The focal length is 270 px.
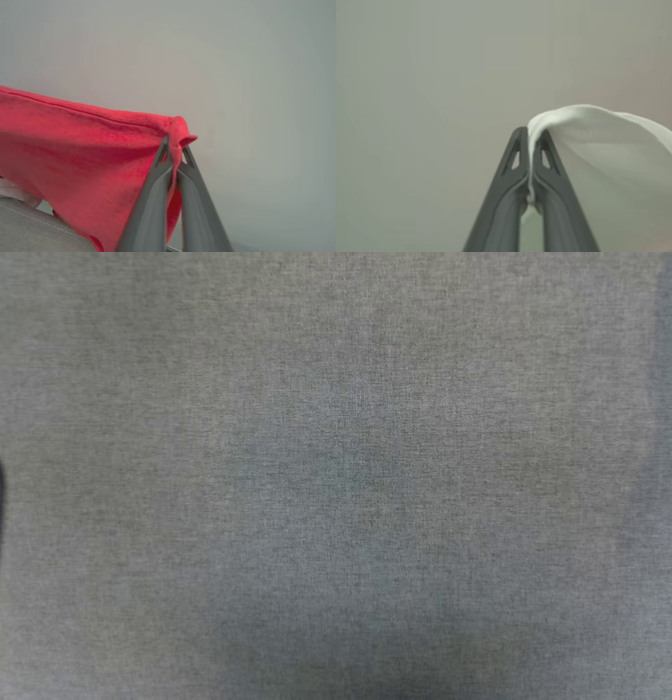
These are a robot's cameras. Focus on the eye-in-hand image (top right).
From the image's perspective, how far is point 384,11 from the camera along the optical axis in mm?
326

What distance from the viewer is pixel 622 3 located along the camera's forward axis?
12.82 inches

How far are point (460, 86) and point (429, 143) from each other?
8.6 centimetres

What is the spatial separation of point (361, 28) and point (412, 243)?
11.64 inches

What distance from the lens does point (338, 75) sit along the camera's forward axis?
0.341m

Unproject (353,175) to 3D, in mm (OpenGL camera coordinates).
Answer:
(-199, -65, -361)

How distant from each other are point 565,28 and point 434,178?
26.4 cm

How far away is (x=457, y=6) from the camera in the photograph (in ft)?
1.068

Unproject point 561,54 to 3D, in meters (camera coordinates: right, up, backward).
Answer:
(0.075, 0.093, -0.339)

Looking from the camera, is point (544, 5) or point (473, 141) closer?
point (544, 5)

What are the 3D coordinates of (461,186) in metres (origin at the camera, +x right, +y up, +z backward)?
(-0.058, -0.084, -0.376)

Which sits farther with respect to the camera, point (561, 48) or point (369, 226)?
point (369, 226)

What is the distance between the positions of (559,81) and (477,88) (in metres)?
0.109

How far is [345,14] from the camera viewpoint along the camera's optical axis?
0.328 metres

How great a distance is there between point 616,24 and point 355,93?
0.347m

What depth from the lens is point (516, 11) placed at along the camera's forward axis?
326mm

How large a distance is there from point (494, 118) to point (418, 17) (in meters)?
0.157

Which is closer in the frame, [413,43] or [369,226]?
[413,43]

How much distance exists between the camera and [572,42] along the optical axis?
0.335 m

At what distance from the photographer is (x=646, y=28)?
13.03 inches

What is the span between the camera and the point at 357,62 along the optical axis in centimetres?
33.8
